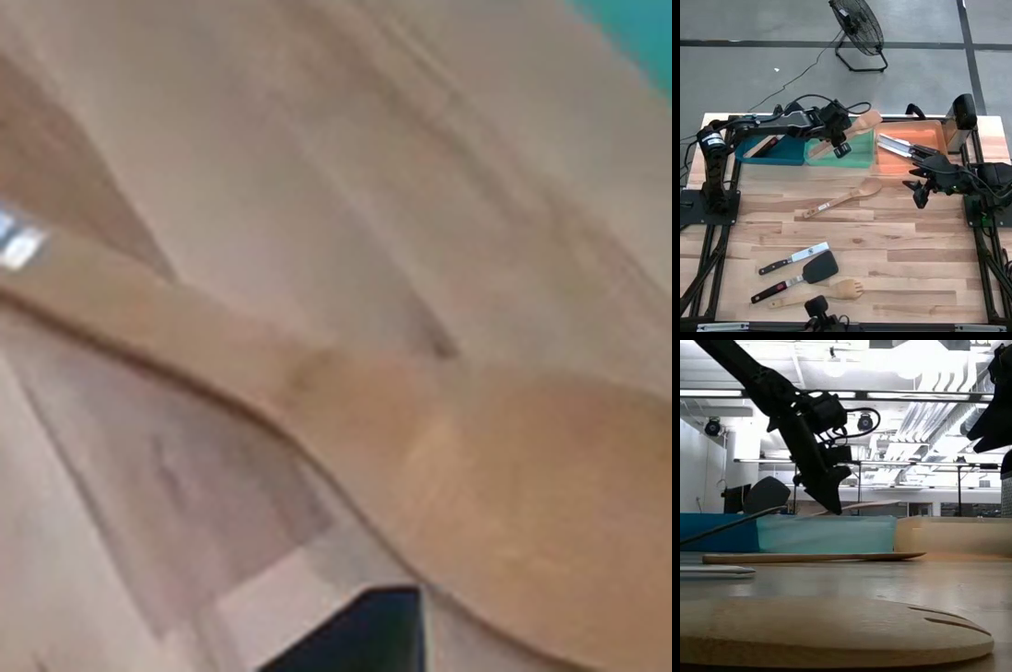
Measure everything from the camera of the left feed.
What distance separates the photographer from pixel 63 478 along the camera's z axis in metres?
0.350

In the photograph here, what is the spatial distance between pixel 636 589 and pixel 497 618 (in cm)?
2.7

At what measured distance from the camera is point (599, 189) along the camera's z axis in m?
0.355

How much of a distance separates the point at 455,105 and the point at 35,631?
0.162 m

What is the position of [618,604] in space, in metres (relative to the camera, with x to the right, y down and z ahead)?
(0.054, 0.051, 0.283)

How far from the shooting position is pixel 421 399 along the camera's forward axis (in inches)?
12.76

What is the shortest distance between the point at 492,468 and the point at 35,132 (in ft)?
0.584

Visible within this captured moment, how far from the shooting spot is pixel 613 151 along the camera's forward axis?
361 mm

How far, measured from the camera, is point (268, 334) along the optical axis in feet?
1.143

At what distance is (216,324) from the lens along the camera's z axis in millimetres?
355

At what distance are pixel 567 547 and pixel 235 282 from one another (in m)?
0.116

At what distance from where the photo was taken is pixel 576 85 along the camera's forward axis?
0.377m

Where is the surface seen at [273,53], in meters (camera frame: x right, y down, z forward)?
(-0.015, -0.075, 0.416)

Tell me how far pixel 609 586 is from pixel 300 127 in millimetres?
161

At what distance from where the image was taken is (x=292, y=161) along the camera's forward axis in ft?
1.278

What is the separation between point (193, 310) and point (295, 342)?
29mm

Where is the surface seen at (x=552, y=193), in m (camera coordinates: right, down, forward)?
(0.052, -0.034, 0.358)

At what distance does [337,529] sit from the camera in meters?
0.320
